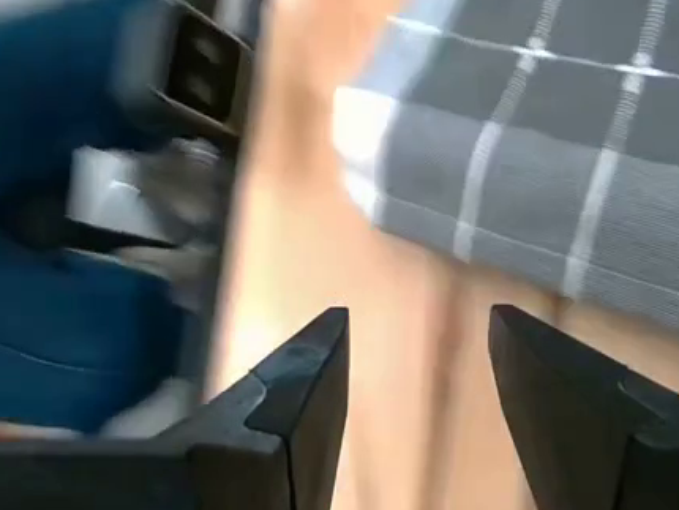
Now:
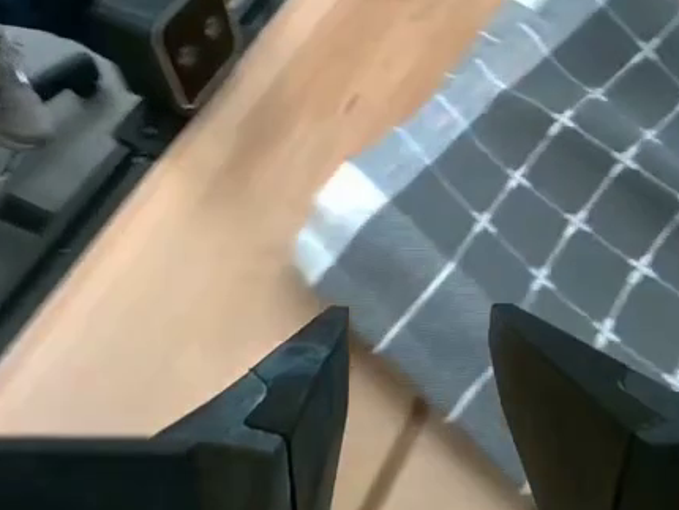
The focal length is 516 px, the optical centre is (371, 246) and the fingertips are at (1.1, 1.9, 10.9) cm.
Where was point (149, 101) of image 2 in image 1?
[207, 138]
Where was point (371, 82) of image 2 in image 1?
out of view
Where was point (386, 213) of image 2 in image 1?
[407, 117]
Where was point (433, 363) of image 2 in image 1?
[521, 248]
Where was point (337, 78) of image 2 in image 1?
[339, 8]
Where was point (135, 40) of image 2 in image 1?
[151, 108]
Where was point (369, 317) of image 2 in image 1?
[438, 230]
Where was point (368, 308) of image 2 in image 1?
[435, 220]
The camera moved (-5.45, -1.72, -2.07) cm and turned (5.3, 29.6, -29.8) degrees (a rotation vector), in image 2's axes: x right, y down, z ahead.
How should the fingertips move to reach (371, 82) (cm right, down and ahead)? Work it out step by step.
In image 1: out of view, so can't triangulate
Depth by eye ≈ 23.6 cm
Right of the camera = (x - centre x) × depth / focal length = (371 - 371) × 23.6 / 516 = 0.0 cm
Down from the camera = (y - centre y) × depth / focal length = (82 - 246) × 23.6 / 516 = -7.5 cm
Offset = (right, down, depth) - fingertips = (0.0, -7.5, 23.6) - (1.1, 1.9, 10.9) = (-1.1, -9.4, 12.7) cm
If I closed now, would that point be between the fingertips? no
